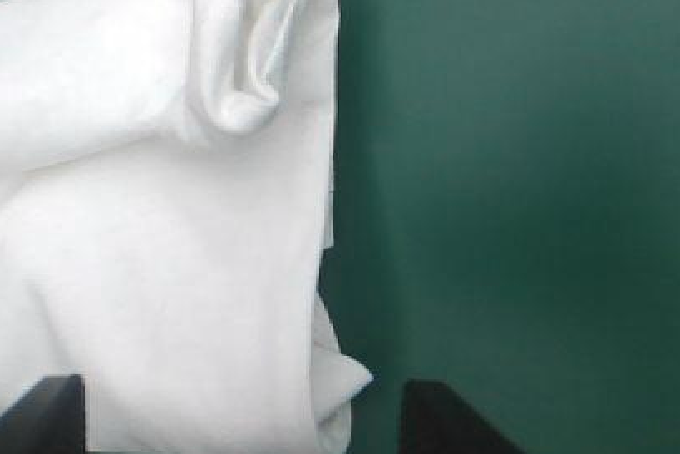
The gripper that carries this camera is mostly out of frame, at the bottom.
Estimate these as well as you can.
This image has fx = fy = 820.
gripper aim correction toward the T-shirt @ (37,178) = Left 2.3 in and up 0.0 in
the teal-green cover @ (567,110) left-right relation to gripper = Right
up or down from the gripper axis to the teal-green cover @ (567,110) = Up
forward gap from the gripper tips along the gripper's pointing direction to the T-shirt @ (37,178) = 4.9 in
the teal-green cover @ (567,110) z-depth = 8.1 in
